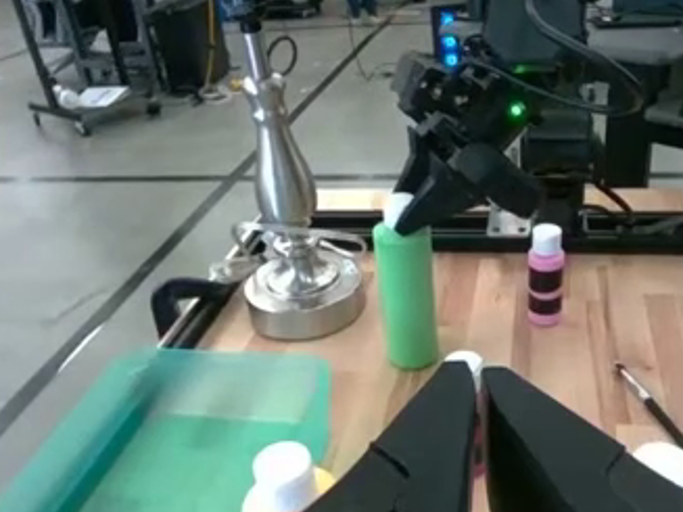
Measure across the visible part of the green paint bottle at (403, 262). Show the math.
True span ≈ 13.7 cm
Edges: (399, 193), (410, 368)
Span in the image = √((410 − 399)² + (368 − 193)²) = 175 px
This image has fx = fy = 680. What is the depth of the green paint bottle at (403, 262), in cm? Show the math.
Depth = focal length × true span / span in the image = 680 × 13.7 / 175 = 53.2 cm
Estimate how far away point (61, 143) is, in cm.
315.8
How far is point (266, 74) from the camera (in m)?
0.57
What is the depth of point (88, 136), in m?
3.17
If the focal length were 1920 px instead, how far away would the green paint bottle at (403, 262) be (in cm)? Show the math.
Depth = focal length × true span / span in the image = 1920 × 13.7 / 175 = 150.3 cm
